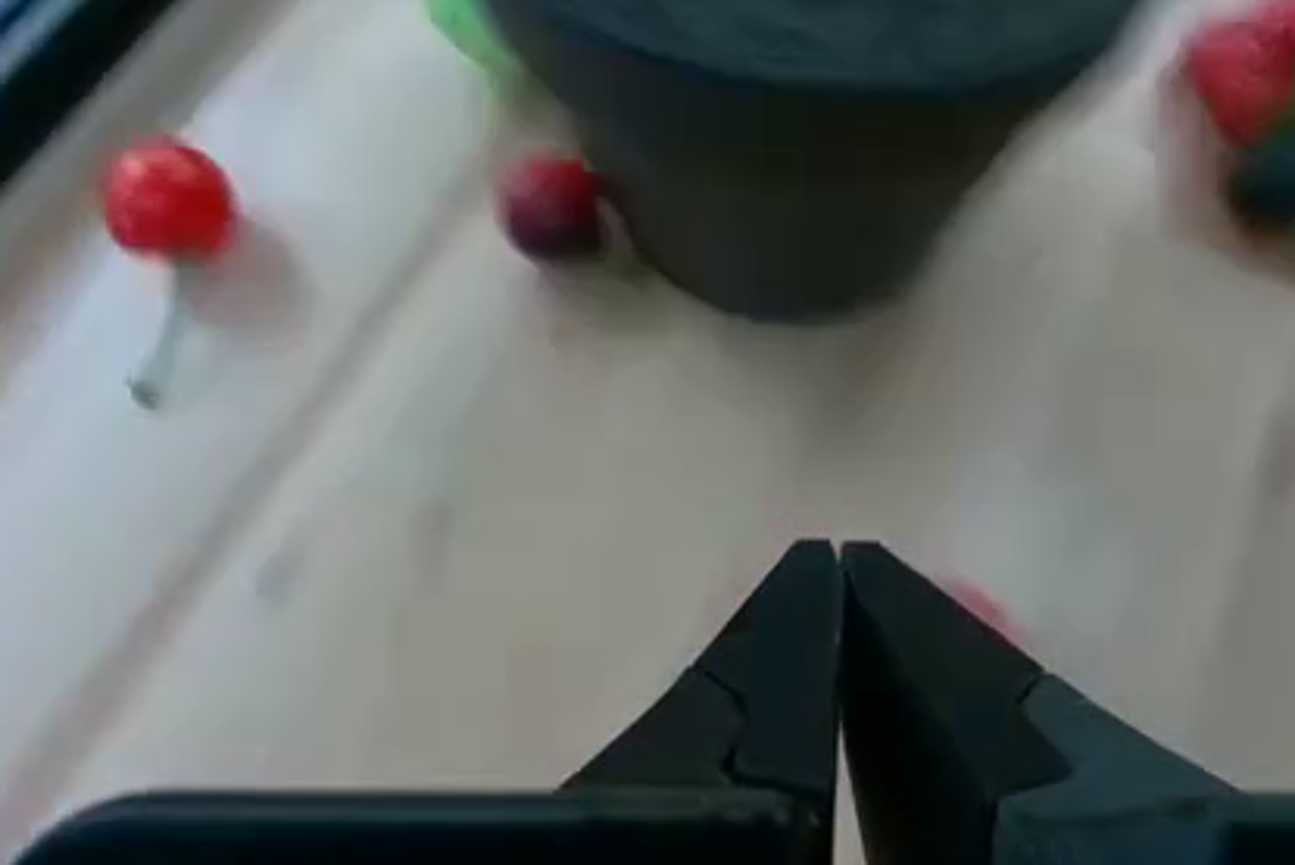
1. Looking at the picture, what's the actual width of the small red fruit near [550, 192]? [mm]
About 21 mm.
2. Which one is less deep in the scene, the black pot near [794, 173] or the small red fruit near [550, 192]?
I'd say the black pot.
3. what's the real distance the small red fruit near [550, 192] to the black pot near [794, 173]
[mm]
Looks like 86 mm.
